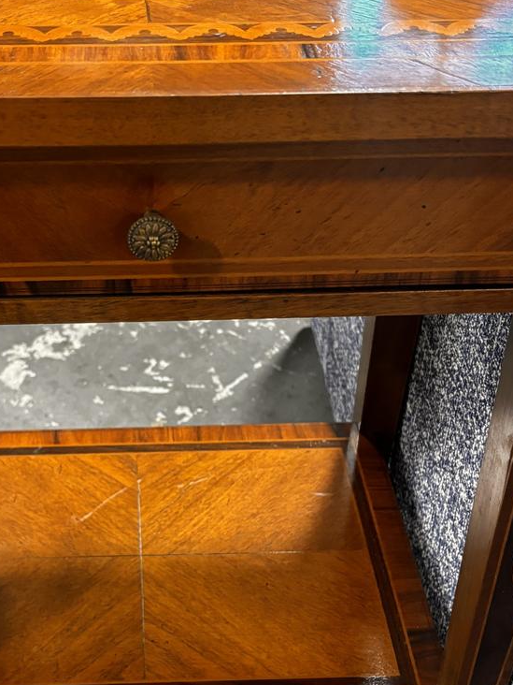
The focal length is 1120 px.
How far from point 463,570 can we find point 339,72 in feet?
1.30

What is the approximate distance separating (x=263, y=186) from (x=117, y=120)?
0.30 feet

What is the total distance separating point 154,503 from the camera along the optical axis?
111 centimetres

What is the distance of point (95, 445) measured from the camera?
3.89 ft

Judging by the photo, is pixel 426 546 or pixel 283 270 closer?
pixel 283 270

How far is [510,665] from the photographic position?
0.83 meters

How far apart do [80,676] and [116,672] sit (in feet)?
0.10

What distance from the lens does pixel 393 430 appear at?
1.19 metres

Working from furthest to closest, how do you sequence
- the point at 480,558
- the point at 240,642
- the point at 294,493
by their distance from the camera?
1. the point at 294,493
2. the point at 240,642
3. the point at 480,558

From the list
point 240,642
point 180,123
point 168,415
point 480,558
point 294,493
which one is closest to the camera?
point 180,123

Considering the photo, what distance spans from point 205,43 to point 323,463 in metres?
0.66

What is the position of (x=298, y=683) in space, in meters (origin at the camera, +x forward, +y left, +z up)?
(0.91, -0.03, -0.28)

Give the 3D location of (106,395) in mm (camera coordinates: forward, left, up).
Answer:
(1562, 212, -74)

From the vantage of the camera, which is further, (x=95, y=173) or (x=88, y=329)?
(x=88, y=329)

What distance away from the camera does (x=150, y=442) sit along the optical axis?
46.7 inches

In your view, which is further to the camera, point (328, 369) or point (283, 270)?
point (328, 369)

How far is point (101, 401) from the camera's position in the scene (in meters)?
1.55

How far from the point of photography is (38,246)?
24.0 inches

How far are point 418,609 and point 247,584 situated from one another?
0.15 meters

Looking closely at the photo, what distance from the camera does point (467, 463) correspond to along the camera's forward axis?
971mm

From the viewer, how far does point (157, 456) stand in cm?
117

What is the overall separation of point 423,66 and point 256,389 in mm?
1021

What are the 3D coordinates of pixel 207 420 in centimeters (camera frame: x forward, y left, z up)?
(151, 7, -11)
